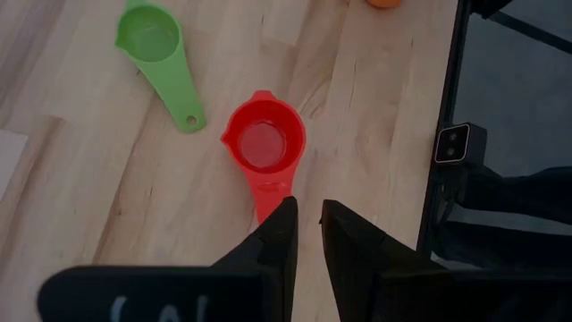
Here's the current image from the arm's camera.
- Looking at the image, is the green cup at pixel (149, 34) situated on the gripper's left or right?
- Left.
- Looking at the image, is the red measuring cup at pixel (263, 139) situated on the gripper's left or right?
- Left.
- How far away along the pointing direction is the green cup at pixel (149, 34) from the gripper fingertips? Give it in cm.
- 23.4cm.
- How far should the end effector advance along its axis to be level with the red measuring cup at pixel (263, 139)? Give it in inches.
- 8.3in.
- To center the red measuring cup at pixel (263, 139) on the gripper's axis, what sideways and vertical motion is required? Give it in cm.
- Left: 3.8cm / down: 2.7cm.
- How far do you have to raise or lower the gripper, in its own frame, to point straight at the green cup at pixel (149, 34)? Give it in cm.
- Up: 8.1cm.
